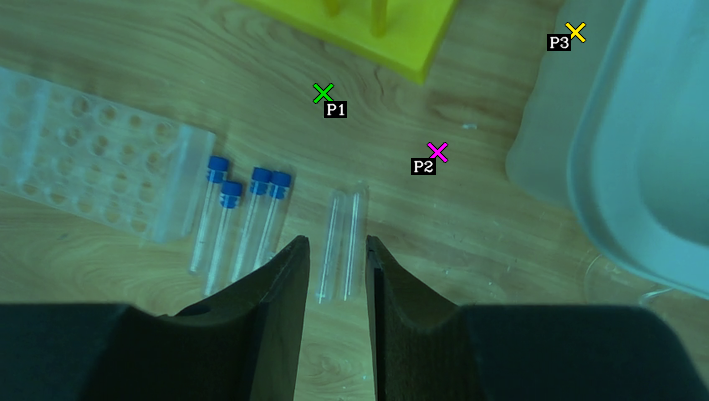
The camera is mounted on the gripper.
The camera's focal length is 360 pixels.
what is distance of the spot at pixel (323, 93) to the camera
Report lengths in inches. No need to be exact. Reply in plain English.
It's roughly 9 in from the lens.

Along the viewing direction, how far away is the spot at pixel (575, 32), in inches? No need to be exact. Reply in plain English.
It's 7 in away.

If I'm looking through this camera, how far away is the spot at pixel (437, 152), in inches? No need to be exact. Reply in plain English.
The depth is 9 in.

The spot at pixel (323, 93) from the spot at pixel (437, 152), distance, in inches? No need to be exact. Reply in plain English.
3 in

